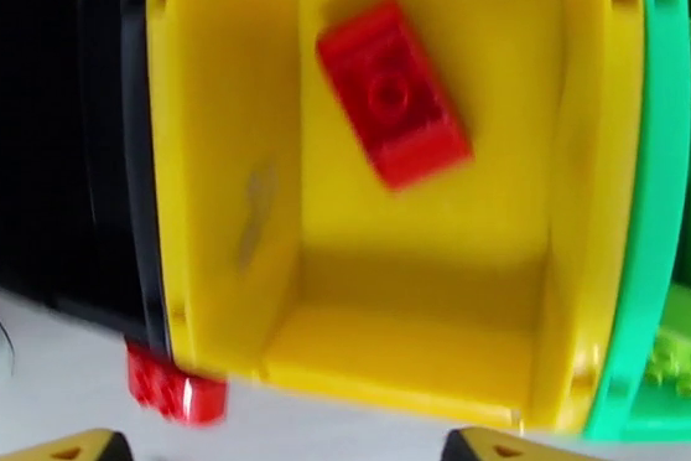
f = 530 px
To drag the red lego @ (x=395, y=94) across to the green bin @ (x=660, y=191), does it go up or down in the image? down
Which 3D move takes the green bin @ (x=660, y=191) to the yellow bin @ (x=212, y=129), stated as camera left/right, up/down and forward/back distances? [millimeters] left: 99, up: 18, forward: 57
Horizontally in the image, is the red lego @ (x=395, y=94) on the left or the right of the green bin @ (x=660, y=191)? left
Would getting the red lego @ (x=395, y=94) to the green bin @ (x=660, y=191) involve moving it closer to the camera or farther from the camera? closer
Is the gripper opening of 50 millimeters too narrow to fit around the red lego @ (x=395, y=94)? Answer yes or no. No.
